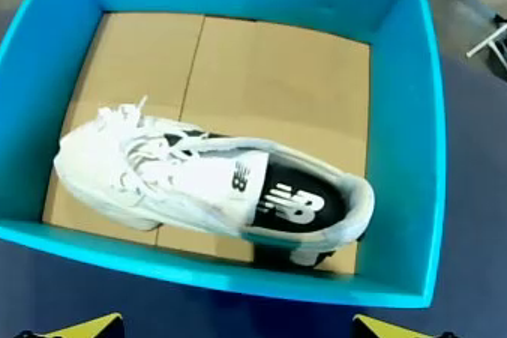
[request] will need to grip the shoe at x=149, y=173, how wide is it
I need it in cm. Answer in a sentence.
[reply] In reality, the shoe at x=149, y=173 is 7.2cm wide.
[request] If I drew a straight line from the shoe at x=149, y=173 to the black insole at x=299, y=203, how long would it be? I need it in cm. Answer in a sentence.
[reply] The segment joining the shoe at x=149, y=173 and the black insole at x=299, y=203 has a length of 13.1cm.
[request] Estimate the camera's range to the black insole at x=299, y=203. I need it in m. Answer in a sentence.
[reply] The black insole at x=299, y=203 appears at a camera distance of 0.278m.
